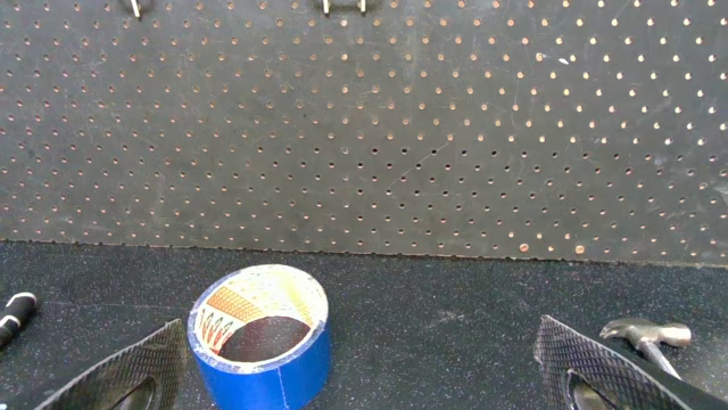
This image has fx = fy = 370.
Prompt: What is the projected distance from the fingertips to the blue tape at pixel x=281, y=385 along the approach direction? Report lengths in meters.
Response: 0.067 m in the pointing direction.

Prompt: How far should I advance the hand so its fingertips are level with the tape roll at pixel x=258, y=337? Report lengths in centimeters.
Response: Still 12.8 cm.

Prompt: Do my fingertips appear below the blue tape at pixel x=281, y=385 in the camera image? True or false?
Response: False.

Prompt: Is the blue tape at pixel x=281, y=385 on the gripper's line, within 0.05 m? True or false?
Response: False

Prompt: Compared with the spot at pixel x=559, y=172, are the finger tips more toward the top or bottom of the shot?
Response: The finger tips are closer to the bottom edge than the spot at pixel x=559, y=172.

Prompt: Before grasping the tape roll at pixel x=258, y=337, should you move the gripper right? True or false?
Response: False

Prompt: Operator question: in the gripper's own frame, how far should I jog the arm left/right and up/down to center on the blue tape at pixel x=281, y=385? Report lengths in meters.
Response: It's 0.048 m left and 0.119 m down in the gripper's frame.

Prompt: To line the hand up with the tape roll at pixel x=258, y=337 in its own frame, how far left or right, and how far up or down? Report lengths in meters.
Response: Go 0.081 m left and 0.146 m down.

